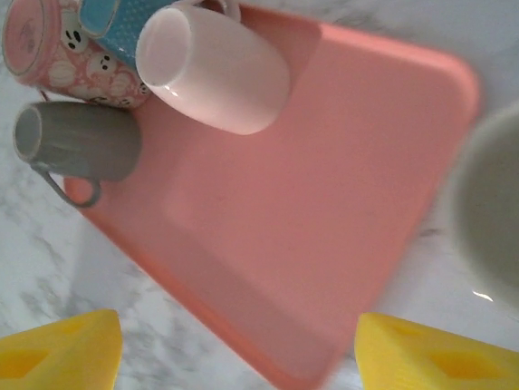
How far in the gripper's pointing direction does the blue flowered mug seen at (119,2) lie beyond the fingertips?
21.3 centimetres
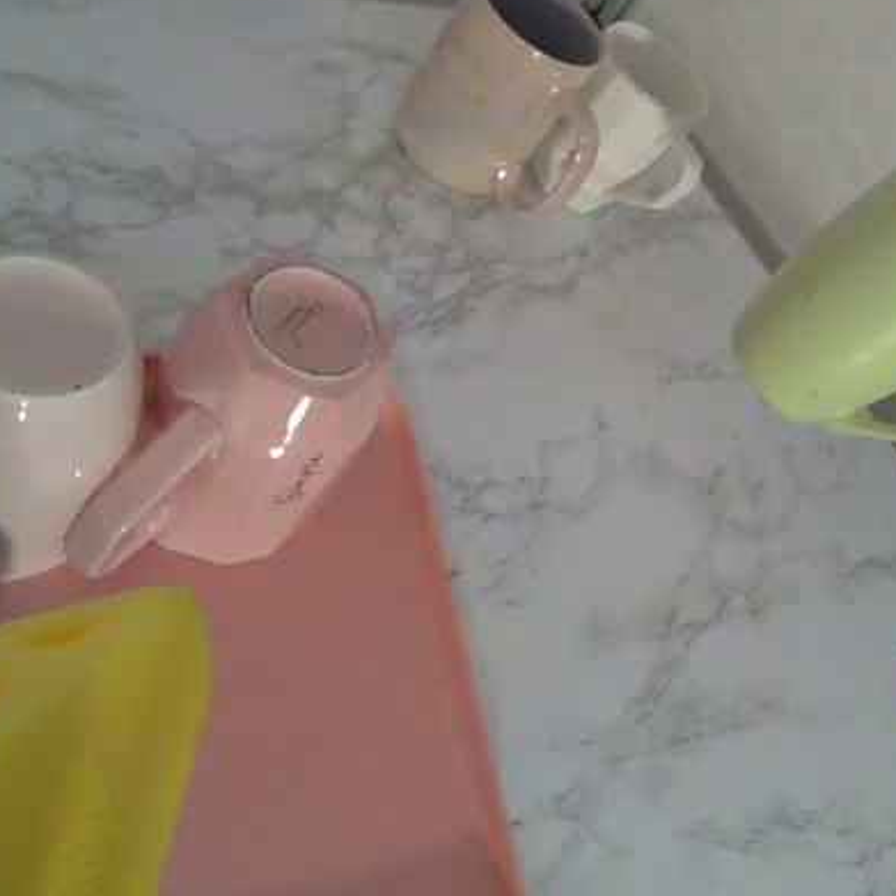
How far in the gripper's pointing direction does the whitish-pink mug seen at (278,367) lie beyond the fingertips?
18.0 centimetres
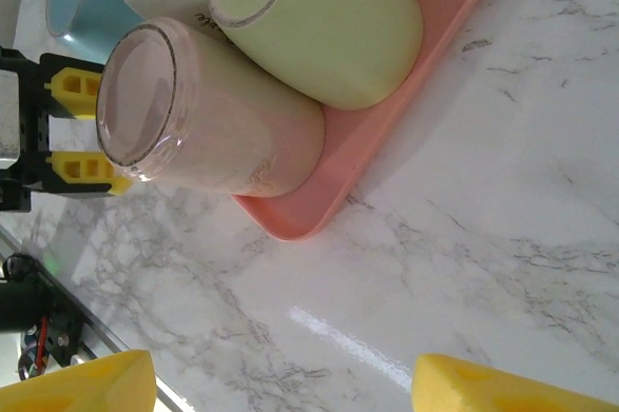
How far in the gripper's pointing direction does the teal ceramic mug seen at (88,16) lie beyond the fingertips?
24.3 centimetres
